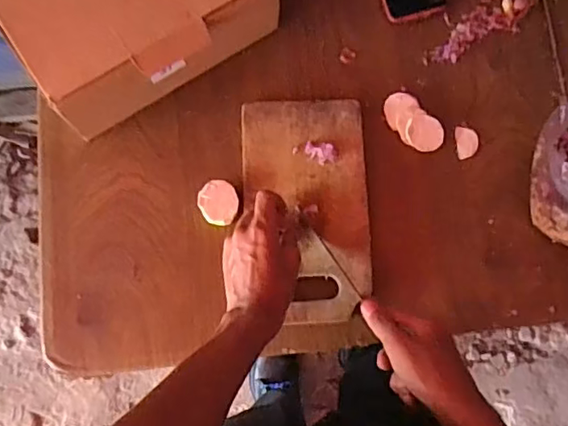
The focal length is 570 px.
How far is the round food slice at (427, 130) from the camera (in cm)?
66.9
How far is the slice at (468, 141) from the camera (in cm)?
67.5
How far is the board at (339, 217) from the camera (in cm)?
63.6
